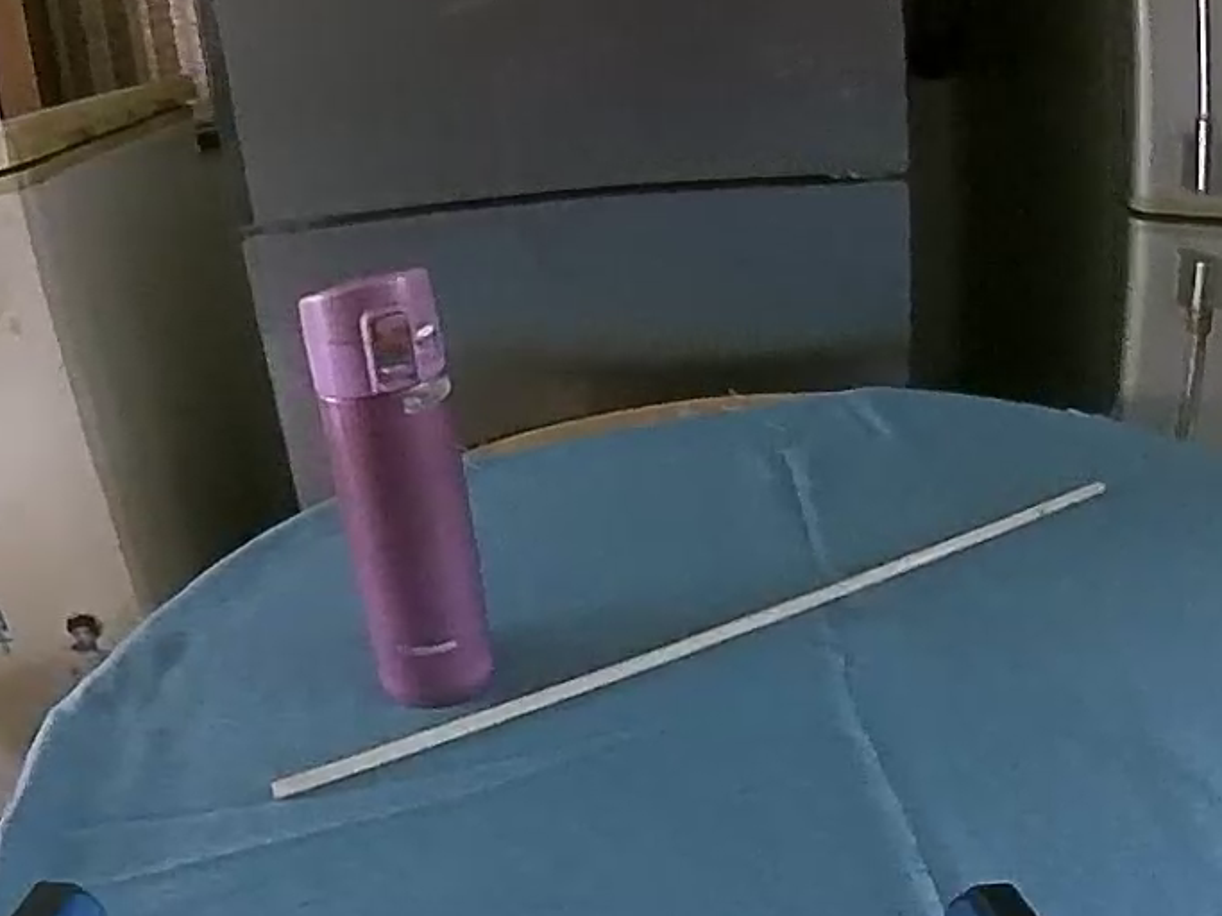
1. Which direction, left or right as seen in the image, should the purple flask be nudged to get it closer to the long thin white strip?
right
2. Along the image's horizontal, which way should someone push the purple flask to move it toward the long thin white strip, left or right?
right
